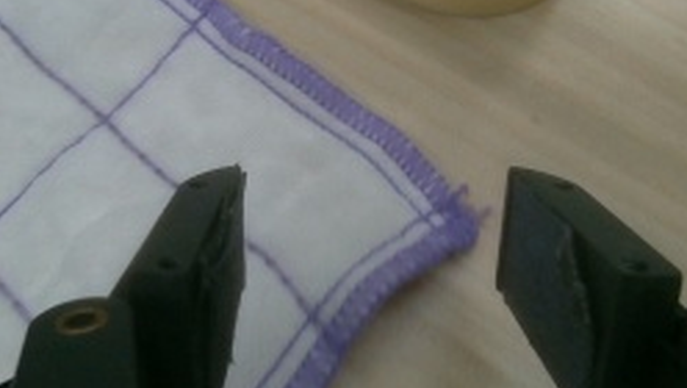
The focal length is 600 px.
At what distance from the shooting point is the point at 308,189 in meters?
0.15

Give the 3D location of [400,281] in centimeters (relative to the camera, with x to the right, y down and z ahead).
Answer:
(1.3, 2.0, 13.8)

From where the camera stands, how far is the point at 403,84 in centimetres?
16.0

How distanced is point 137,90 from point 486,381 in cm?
11.4

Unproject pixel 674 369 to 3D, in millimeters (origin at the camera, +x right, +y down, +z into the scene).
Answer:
(38, 20, 72)

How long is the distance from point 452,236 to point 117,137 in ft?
0.29

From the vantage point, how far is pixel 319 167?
150 mm

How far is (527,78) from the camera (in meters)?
0.16

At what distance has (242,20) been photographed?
16.9 centimetres

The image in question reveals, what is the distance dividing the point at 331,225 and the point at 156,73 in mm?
66

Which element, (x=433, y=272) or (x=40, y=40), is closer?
(x=433, y=272)

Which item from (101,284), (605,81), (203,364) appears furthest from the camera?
(605,81)

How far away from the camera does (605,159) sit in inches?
5.93

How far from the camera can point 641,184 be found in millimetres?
148

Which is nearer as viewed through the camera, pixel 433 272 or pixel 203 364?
pixel 203 364

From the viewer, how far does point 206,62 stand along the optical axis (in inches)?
6.44

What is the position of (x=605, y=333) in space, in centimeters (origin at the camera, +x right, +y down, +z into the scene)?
(3.1, 1.7, 7.4)

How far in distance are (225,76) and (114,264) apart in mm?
58

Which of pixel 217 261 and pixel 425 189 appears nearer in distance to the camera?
pixel 217 261

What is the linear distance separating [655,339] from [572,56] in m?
0.11

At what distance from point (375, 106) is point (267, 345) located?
0.216 ft

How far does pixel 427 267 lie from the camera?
140 mm

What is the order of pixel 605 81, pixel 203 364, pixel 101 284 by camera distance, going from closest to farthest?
pixel 203 364
pixel 101 284
pixel 605 81
